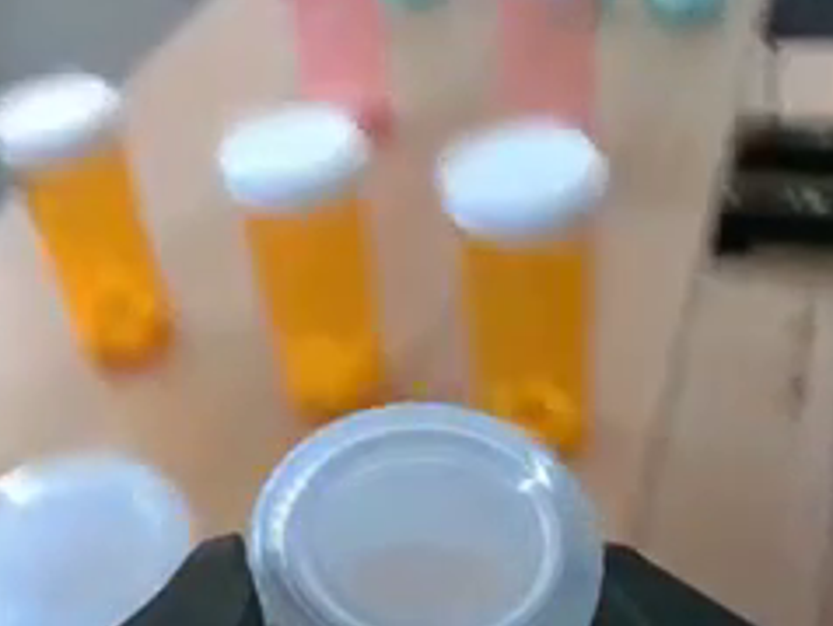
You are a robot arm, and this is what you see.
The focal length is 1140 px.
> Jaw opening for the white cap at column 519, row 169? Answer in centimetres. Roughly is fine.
3 centimetres wide.
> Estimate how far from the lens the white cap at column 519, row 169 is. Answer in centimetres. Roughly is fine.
19 centimetres.
